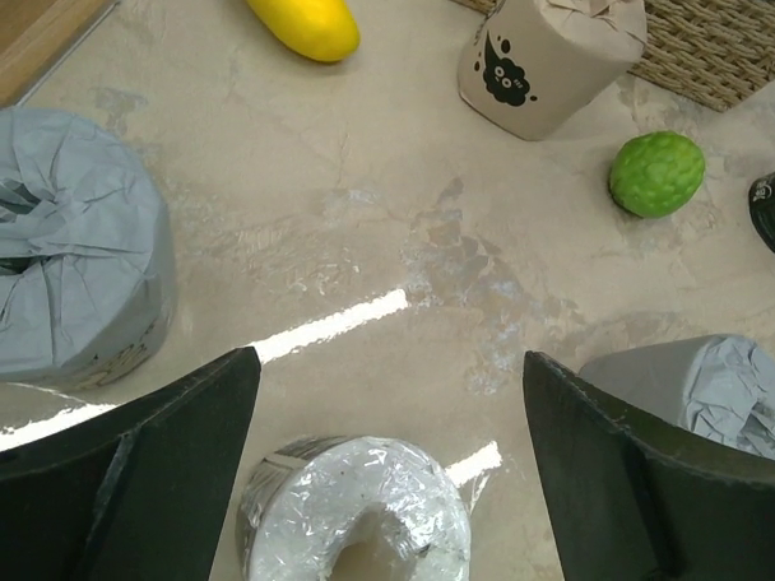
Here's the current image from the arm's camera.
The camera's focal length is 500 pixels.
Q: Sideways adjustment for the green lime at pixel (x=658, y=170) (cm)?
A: Right: 21.1 cm
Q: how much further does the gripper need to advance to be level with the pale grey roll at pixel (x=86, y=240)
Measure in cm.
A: Roughly 5.8 cm
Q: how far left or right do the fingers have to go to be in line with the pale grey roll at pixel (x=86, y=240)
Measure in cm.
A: Left: 11.9 cm
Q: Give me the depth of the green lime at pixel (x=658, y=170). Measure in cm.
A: Roughly 40.9 cm
